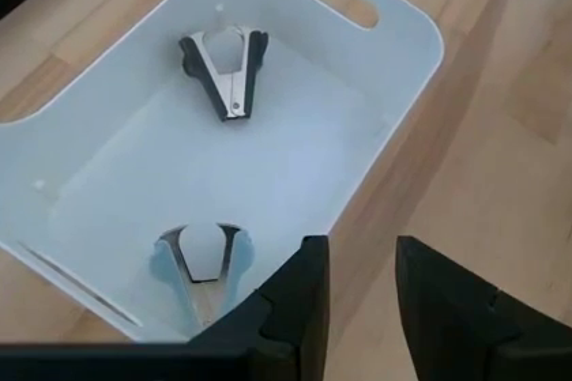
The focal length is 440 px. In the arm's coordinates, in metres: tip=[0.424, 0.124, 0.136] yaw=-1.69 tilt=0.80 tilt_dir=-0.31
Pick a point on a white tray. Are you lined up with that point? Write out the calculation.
White tray: at (123, 165)
Where the gripper would land if lowered vertically: (296, 328)
Gap right in the picture ≈ -0.100 m
Gap up in the picture ≈ 0.085 m
Picture right, in the arm's axes = (cos(yaw), sin(yaw)) = (cos(-1.69), sin(-1.69)) = (-0.119, -0.993)
Picture up, in the arm's axes = (-sin(yaw), cos(yaw)) = (0.993, -0.119)
Move = gap right × picture right + gap up × picture up = -0.100 × (-0.119, -0.993) + 0.085 × (0.993, -0.119) = (0.096, 0.089) m
New position = tip + move = (0.424, 0.124) + (0.096, 0.089) = (0.520, 0.213) m
Length of the move = √(0.096² + 0.089²) = 0.131 m
Lined up (within 0.02 m)? 0.131 ≥ 0.02, so no
